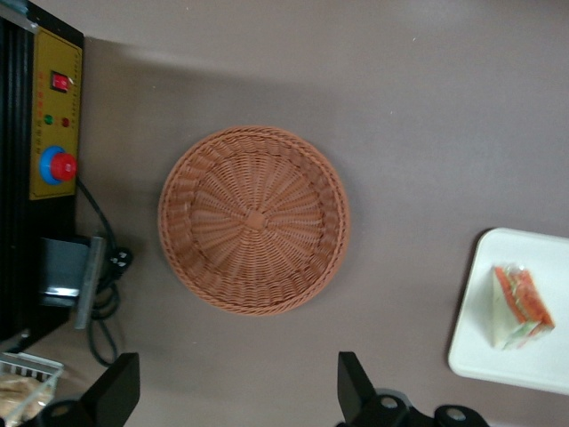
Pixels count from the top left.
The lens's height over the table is 564 millimetres.
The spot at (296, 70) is 0 millimetres above the table.
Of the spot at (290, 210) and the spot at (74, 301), the spot at (74, 301) is higher.
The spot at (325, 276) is 54 millimetres above the table.
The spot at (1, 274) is 143 millimetres above the table.
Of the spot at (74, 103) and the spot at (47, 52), the spot at (74, 103) is lower.
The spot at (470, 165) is 0 millimetres above the table.
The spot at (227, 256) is 15 millimetres above the table.
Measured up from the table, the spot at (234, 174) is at 18 millimetres.
